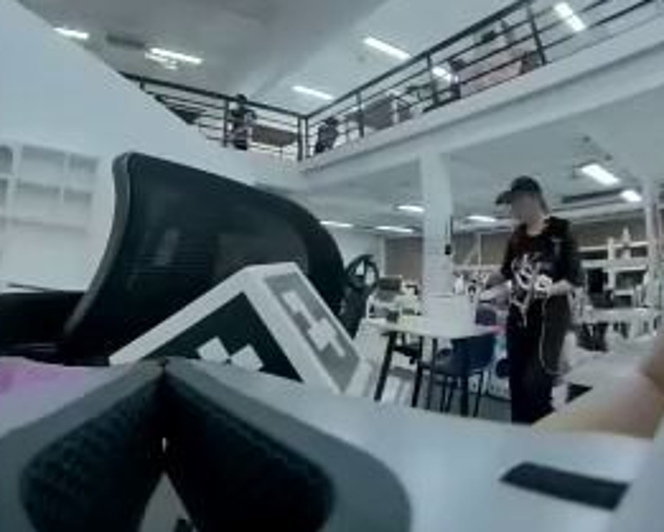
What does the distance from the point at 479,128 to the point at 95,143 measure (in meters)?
3.559

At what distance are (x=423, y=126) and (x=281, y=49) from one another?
4099mm

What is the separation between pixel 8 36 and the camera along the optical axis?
2030 mm

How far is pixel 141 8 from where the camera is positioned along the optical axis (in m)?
5.135

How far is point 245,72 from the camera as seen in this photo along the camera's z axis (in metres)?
7.340

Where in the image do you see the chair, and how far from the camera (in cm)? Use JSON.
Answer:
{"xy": [204, 243], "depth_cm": 33.1}

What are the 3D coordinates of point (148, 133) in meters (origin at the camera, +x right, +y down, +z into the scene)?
(-1.546, -1.151, 2.947)

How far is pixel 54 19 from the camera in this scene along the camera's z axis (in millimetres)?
4804

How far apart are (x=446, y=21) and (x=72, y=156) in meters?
6.257

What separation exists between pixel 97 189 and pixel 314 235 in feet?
9.250

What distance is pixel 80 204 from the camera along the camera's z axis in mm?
2485

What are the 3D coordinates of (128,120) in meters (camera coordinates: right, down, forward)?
(-1.691, -1.244, 2.809)

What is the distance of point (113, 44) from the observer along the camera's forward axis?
5.635 m

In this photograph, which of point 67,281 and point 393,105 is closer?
point 67,281

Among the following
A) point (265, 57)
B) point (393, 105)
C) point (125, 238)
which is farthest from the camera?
point (265, 57)

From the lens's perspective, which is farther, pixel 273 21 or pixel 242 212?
pixel 273 21

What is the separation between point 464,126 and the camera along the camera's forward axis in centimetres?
386.7

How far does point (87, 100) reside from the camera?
2544 mm
